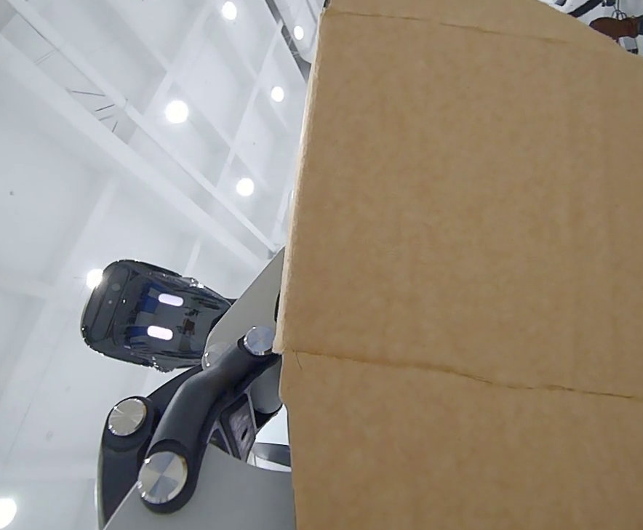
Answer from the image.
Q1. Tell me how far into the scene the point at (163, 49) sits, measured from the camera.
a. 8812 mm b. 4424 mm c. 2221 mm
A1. b

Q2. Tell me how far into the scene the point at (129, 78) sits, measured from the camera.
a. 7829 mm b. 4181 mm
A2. b

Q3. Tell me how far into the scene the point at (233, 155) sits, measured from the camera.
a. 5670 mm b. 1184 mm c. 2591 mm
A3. a

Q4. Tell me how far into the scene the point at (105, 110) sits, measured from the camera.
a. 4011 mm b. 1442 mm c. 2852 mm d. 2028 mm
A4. a

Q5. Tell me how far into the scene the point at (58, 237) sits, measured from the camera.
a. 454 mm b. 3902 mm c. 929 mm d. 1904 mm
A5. b

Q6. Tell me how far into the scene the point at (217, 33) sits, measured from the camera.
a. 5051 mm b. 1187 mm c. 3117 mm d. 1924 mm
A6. a

